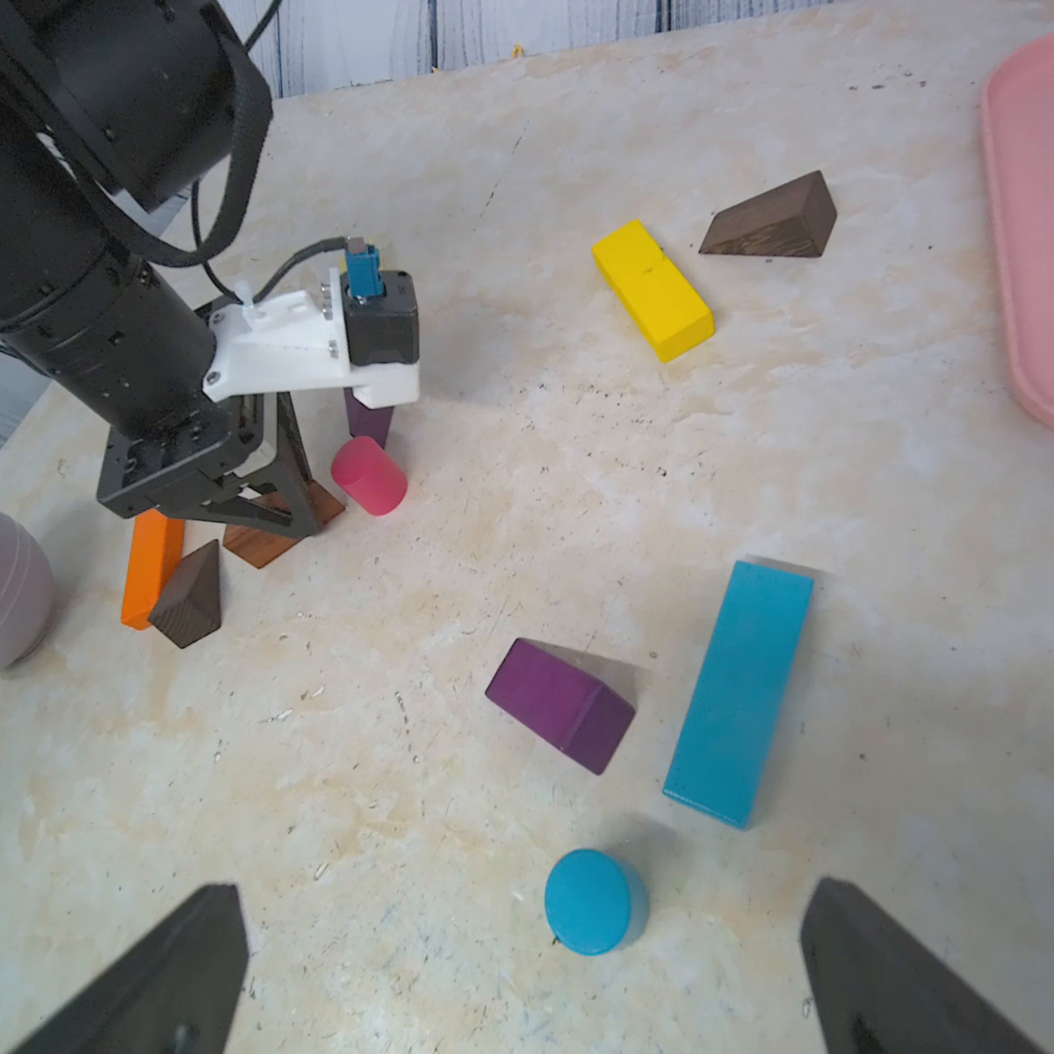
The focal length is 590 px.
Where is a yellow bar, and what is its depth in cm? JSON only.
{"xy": [652, 287], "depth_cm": 30.7}
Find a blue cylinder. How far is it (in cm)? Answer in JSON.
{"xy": [597, 902], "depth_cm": 18.9}
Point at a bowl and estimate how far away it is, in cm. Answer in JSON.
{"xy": [9, 592], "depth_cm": 35.4}
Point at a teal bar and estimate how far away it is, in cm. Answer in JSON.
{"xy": [739, 693], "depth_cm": 21.5}
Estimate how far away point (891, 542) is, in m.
0.229
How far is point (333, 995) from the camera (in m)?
0.236
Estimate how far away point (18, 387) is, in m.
0.587
